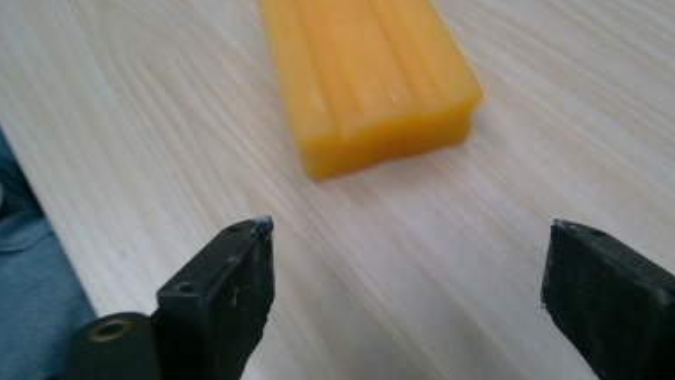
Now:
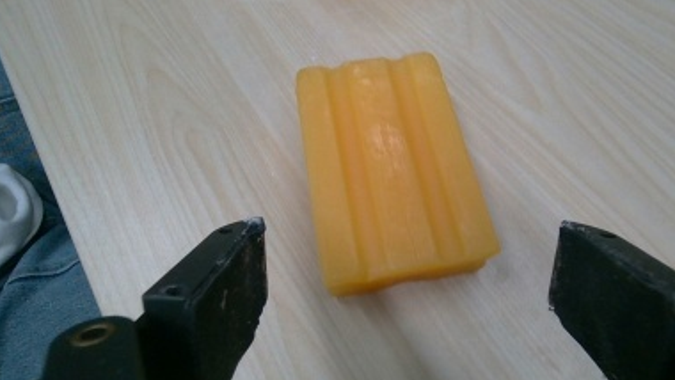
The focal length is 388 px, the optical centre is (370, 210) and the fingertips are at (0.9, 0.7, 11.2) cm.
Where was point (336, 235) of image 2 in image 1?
[302, 95]
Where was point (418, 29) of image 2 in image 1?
out of view
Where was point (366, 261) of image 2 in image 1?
[338, 116]
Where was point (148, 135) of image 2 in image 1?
[101, 61]
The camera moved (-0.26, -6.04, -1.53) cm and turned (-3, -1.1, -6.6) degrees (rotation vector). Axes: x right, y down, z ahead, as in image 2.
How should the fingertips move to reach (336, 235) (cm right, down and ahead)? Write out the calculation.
Same point in image 1: (302, 95)
Lens distortion: small
Without the rotation = (302, 95) rotated by (3, 1.1, 6.6) degrees = (324, 66)
Parallax in y = 66 − 235 = -169 px
Pixels from centre = 66 − 210 = -144 px
Depth = (focal length × move down − pixels from centre × move ahead) / parallax = (388 × (-6.04) − (-144) × (-1.53)) / (-169) = (-2343.52 − 220.32) / (-169) = -2563.84 / (-169) = 15.2 cm
Right of the camera = (x − centre x) × depth / focal length = (336 − 370) × 15.2 / 388 = -1.3 cm
Down from the camera = (y − centre y) × depth / focal length = (235 − 210) × 15.2 / 388 = 1.0 cm
From the fingertips = (right, down, depth) − fingertips = (-1.3, 1.0, 15.2) − (0.9, 0.7, 11.2) = (-2.2, 0.3, 4.0) cm
Between the fingers? no
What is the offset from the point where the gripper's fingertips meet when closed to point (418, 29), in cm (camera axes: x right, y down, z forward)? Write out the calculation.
Same point in image 1: out of view, so can't triangulate
Depth ≈ 23.4 cm
Right of the camera ≈ 2.9 cm
Down from the camera ≈ -11.1 cm
From the fingertips = (right, down, depth) − fingertips = (2.9, -11.1, 23.4) − (0.9, 0.7, 11.2) = (2.0, -11.8, 12.2) cm
Between the fingers? no
